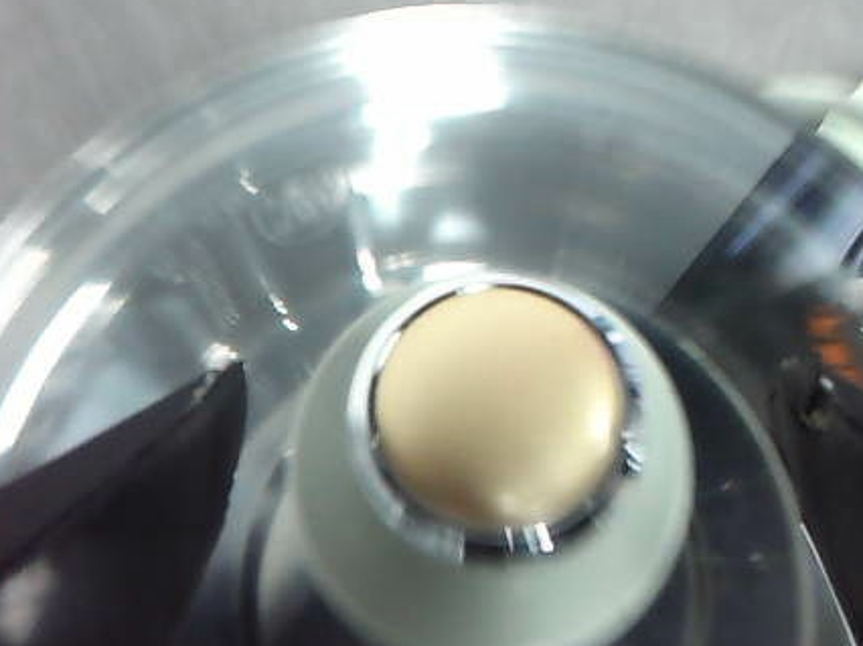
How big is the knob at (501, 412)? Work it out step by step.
Physical size ≈ 3.9 cm
Edges: (411, 321), (588, 499)
Size in pixels = √((588 - 411)² + (499 - 321)²) = 251 px
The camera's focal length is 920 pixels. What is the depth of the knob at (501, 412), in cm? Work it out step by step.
Distance = focal length · physical size / size in pixels = 920 · 3.9 / 251 = 14.3 cm
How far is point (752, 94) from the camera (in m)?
0.245
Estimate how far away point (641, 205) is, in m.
0.260
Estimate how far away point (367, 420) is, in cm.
14.1
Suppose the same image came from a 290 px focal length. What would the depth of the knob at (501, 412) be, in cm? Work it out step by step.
Distance = focal length · physical size / size in pixels = 290 · 3.9 / 251 = 4.5 cm
